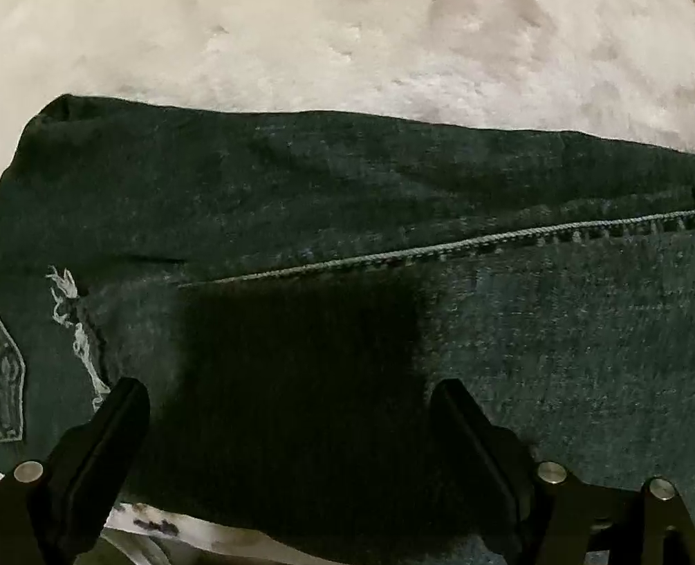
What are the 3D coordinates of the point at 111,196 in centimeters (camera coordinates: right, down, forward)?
(-9.5, -3.5, 15.1)

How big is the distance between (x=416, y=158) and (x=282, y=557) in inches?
7.71

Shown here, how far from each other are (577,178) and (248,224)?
0.397 feet

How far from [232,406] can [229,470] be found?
30 mm

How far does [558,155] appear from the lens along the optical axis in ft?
0.435

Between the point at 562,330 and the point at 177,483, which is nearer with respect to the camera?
the point at 562,330

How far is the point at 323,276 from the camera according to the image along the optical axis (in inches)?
5.83

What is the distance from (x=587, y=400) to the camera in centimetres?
13.3

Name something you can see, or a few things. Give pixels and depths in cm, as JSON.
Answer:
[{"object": "floral blanket", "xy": [263, 8], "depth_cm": 13.8}, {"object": "jeans", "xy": [359, 299], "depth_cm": 14.6}]

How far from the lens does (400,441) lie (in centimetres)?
14.9

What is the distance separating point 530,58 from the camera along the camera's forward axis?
129 mm

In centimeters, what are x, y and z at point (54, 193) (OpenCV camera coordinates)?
(-12.9, -3.9, 15.3)

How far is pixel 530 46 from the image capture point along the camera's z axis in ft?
0.417

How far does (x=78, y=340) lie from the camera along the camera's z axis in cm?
17.5

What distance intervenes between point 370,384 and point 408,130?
0.295ft

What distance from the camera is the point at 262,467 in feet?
0.518
